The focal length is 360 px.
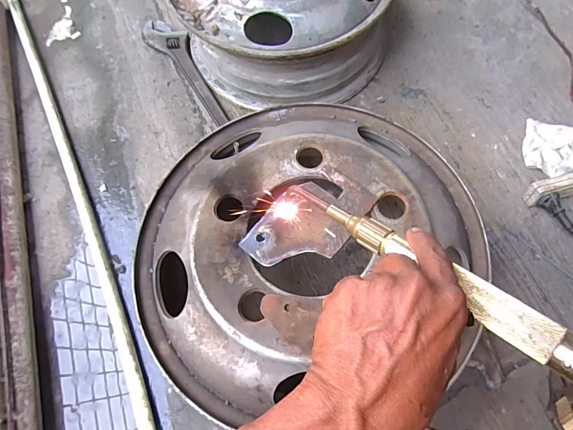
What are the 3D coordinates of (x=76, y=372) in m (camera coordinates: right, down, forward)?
(-0.391, 0.295, 0.705)

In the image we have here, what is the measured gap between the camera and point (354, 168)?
446 mm

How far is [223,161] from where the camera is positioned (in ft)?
1.560

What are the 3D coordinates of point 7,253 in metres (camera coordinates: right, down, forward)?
(-0.461, 0.065, 0.633)

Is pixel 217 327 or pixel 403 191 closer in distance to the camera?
pixel 217 327

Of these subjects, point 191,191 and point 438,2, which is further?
point 438,2

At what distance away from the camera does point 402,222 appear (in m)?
0.409

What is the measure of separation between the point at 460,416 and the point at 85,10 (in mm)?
1167

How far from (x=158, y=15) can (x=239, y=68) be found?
355 mm

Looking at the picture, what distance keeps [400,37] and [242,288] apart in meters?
0.707

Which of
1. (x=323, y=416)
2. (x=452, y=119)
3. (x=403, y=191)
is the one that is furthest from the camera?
(x=452, y=119)

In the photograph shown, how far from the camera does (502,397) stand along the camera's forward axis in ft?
1.686

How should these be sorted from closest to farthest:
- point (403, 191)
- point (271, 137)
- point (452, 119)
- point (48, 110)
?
1. point (403, 191)
2. point (271, 137)
3. point (452, 119)
4. point (48, 110)

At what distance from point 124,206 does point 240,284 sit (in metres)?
0.405

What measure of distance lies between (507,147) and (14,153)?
0.964 metres

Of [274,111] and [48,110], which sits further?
[48,110]

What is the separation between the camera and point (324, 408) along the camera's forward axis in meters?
0.179

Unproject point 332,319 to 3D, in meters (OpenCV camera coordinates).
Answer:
(0.027, 0.061, 0.206)

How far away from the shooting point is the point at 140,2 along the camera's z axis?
0.905 meters

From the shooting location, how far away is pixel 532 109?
701 millimetres

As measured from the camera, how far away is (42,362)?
594mm

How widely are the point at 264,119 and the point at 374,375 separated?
428mm

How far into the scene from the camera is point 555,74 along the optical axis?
2.384ft
